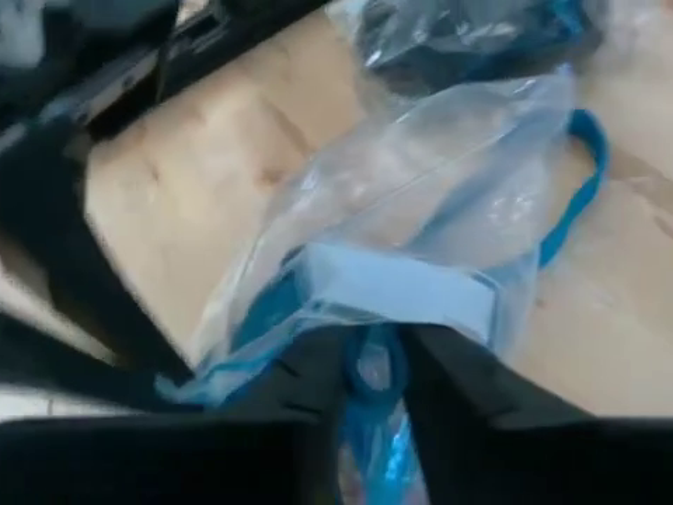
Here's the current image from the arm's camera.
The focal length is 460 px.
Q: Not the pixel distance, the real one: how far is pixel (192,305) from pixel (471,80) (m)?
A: 0.18 meters.
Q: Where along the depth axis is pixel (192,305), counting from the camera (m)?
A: 0.23 meters.
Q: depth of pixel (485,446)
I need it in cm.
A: 6 centimeters.
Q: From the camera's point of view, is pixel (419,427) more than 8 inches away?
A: No.
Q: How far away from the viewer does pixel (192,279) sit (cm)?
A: 24 centimeters.
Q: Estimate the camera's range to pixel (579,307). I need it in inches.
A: 7 inches.
